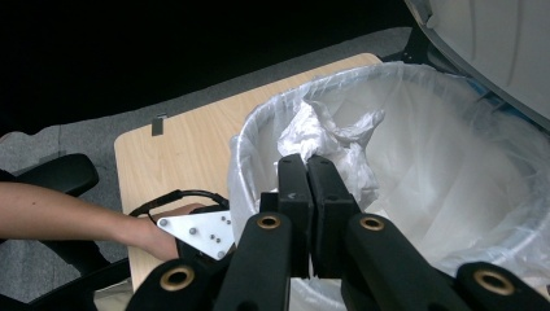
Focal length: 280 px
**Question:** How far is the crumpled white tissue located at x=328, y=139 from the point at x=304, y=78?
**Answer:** approximately 521 mm

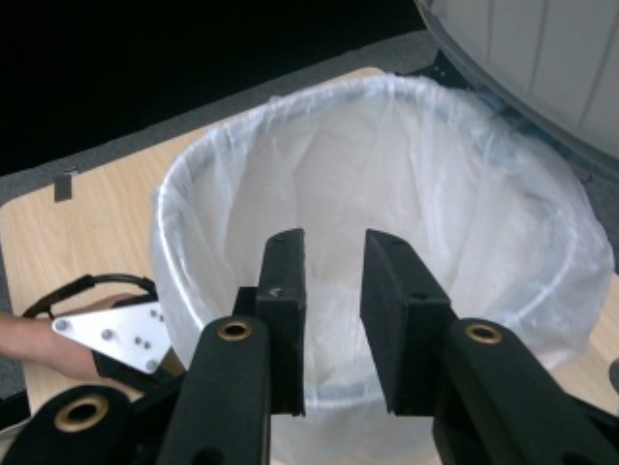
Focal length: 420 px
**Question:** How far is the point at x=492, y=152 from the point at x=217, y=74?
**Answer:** approximately 1232 mm

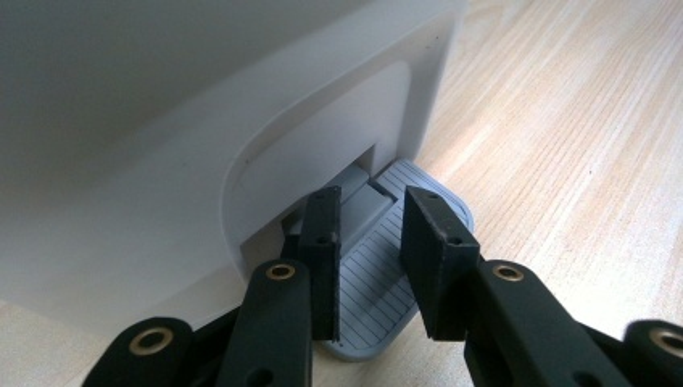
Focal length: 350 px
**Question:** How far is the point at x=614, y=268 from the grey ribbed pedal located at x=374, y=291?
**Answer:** approximately 90 mm

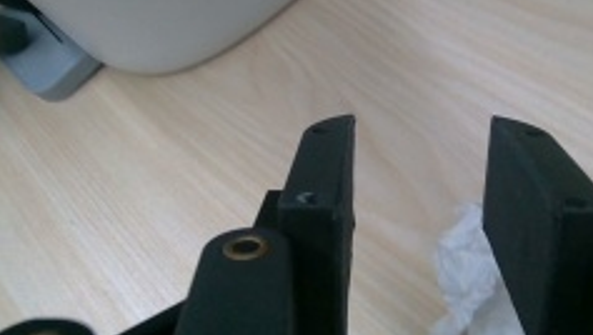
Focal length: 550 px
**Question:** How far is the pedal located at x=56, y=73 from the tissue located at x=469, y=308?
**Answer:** approximately 214 mm

